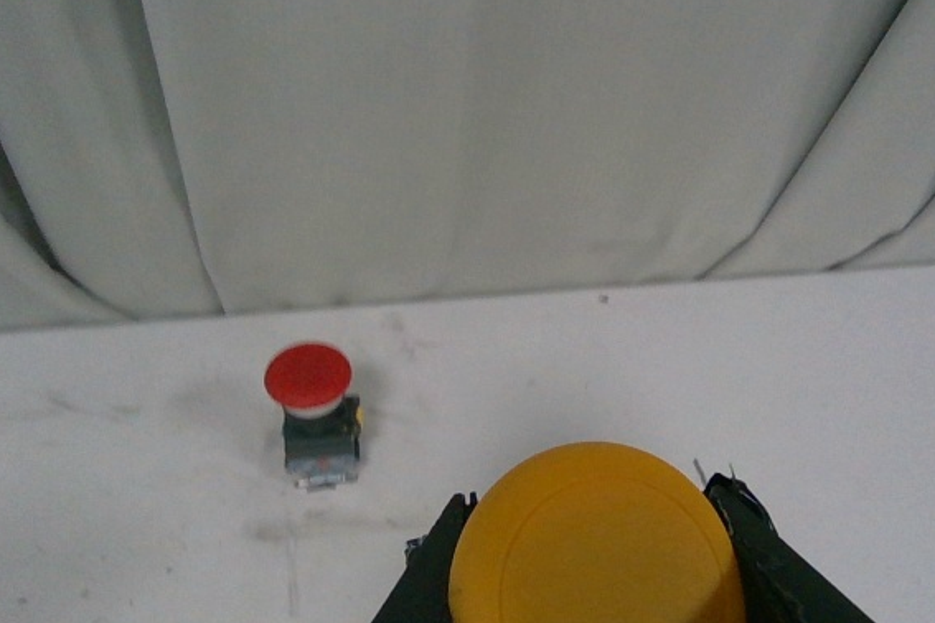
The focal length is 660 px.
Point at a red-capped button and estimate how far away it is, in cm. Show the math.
Location: (307, 376)
Edge pixels: (266, 376), (350, 376)
Size in the image = 350 − 266 = 84 px
Real size ≈ 3.7 cm
Depth = focal length × real size / size in the image = 660 × 3.7 / 84 = 29.1 cm
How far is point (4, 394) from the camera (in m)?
0.357
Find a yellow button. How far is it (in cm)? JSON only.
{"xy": [597, 610], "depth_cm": 7.1}
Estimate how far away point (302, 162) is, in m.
0.315
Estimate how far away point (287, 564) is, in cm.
31.1
